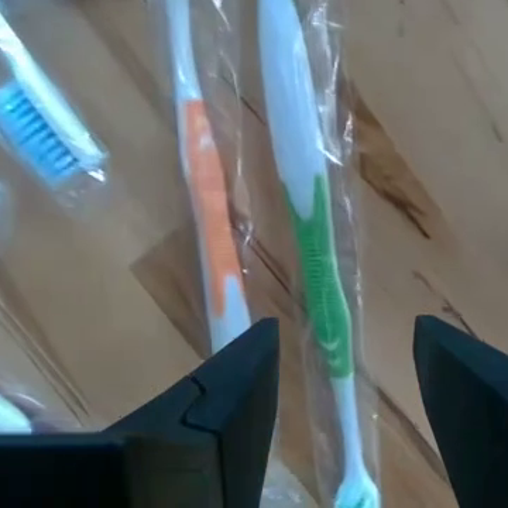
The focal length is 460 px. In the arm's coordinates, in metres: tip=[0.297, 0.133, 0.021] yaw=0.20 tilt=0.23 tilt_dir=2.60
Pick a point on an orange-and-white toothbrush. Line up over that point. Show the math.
Orange-and-white toothbrush: pixel (210, 212)
Spot straight below the gripper: (362, 297)
Offset right in the image ≈ -0.044 m
Offset up in the image ≈ 0.025 m
Image right, in the arm's axes = (cos(yaw), sin(yaw)) = (cos(0.20), sin(0.20)) = (0.980, 0.199)
Image up, in the arm's axes = (-sin(yaw), cos(yaw)) = (-0.199, 0.980)
Move = offset right × image right + offset up × image up = -0.044 × (0.980, 0.199) + 0.025 × (-0.199, 0.980) = (-0.048, 0.016) m
Target = tip + move = (0.297, 0.133) + (-0.048, 0.016) = (0.249, 0.149) m
Distance to move = √((-0.048)² + 0.016²) = 0.051 m
Lined up already (within 0.02 m)? 0.051 ≥ 0.02, so no
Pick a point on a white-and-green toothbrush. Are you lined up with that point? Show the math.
White-and-green toothbrush: pixel (323, 268)
Spot straight below the gripper: (362, 297)
Offset right in the image ≈ -0.010 m
Offset up in the image ≈ 0.010 m
Image right, in the arm's axes = (cos(yaw), sin(yaw)) = (cos(0.20), sin(0.20)) = (0.980, 0.199)
Image up, in the arm's axes = (-sin(yaw), cos(yaw)) = (-0.199, 0.980)
Move = offset right × image right + offset up × image up = -0.010 × (0.980, 0.199) + 0.010 × (-0.199, 0.980) = (-0.012, 0.008) m
Target = tip + move = (0.297, 0.133) + (-0.012, 0.008) = (0.285, 0.141) m
Distance to move = √((-0.012)² + 0.008²) = 0.014 m
Lined up (within 0.02 m)? 0.014 < 0.02, so yes
